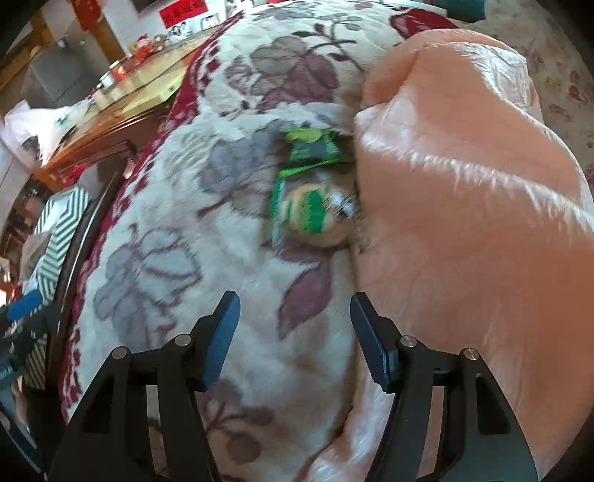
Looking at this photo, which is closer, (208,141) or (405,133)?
(405,133)

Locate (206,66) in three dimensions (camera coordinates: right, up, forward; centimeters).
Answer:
(-14.9, 29.9, 28.1)

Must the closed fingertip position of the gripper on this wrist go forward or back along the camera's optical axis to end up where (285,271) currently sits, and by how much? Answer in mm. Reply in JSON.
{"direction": "forward", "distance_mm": 33}

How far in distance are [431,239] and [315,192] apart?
86mm

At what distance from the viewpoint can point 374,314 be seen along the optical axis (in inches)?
3.67

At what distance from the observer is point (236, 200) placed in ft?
0.63

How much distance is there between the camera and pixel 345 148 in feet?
0.67

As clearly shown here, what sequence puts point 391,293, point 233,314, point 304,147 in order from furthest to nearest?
point 304,147
point 391,293
point 233,314

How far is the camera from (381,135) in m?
0.15

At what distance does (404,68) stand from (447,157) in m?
0.13

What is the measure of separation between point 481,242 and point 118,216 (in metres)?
0.34

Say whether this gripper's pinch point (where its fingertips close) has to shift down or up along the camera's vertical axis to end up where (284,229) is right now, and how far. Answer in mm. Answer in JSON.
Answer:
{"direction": "up", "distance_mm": 47}

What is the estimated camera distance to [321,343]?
0.454ft

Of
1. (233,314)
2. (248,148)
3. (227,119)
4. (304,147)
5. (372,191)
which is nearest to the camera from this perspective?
(233,314)

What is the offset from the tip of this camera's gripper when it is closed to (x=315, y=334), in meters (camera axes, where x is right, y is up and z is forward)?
(0.012, -0.024, 0.012)

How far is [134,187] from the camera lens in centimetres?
23.4

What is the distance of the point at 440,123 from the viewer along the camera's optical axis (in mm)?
131

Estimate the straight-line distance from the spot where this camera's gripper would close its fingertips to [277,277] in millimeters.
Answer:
36

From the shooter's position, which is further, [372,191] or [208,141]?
[208,141]

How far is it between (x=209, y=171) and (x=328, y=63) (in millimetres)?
211

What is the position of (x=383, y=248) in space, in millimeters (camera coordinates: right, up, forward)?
(57, -4, 138)

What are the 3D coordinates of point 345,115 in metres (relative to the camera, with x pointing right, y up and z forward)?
(0.063, 0.159, 0.249)

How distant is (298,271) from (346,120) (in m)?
0.20

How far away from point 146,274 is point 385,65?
32.3 cm

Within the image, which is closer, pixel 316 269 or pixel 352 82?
pixel 316 269

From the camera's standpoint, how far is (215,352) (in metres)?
0.08

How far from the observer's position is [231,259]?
168mm
